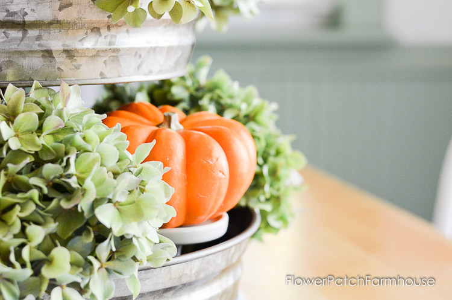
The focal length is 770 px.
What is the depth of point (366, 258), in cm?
70.3
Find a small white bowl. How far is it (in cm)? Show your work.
Pixel: (197, 231)
Endpoints: (159, 233), (227, 225)
Apparent size = sqrt((227 - 159)**2 + (233 - 225)**2) = 68 px
True size ~ 4.2 cm
Distance = focal length * true size / apparent size = 770 * 4.2 / 68 = 47.6 cm
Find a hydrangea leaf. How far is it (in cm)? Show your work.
Pixel: (57, 263)
Endpoints: (46, 277), (67, 249)
Apparent size = sqrt((67 - 46)**2 + (277 - 249)**2) = 35 px
True size ~ 1.7 cm
Distance = focal length * true size / apparent size = 770 * 1.7 / 35 = 37.4 cm
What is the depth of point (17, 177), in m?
0.378
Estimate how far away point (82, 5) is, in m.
0.414
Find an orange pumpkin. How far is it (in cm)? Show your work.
Pixel: (193, 156)
Endpoints: (125, 104), (242, 195)
Apparent size = sqrt((242 - 125)**2 + (195 - 104)**2) = 148 px
True size ~ 9.2 cm
Distance = focal length * true size / apparent size = 770 * 9.2 / 148 = 47.9 cm
